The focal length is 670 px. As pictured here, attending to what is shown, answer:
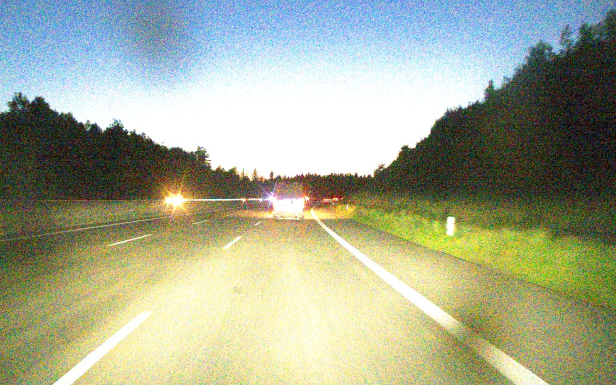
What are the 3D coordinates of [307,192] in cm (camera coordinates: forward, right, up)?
(4270, -5, 0)

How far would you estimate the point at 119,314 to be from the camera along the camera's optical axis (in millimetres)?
8779

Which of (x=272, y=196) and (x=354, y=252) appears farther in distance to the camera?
(x=272, y=196)

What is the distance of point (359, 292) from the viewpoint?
1144 cm

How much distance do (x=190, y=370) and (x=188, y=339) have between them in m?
1.22

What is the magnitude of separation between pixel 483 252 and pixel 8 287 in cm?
1208

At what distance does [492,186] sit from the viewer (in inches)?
1423

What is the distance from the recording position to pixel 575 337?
26.0ft

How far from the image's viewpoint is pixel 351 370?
617 centimetres

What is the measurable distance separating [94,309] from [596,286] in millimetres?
8011

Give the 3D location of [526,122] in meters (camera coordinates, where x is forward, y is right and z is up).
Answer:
(43.25, 13.99, 4.27)

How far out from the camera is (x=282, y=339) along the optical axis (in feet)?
24.5

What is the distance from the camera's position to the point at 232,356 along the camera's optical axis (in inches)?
262

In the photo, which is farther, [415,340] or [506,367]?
[415,340]

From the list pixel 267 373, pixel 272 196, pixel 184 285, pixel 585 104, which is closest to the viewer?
pixel 267 373

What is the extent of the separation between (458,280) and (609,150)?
46.4 feet

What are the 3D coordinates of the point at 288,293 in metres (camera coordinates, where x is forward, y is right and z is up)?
(11.08, -0.32, -1.59)

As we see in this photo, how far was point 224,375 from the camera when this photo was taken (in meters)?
5.83

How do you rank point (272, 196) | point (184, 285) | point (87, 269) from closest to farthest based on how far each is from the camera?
point (184, 285) → point (87, 269) → point (272, 196)

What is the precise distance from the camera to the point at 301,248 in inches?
856

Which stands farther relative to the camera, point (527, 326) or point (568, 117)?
point (568, 117)

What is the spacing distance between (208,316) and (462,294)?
4.69 meters

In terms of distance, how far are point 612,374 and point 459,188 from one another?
3526 cm
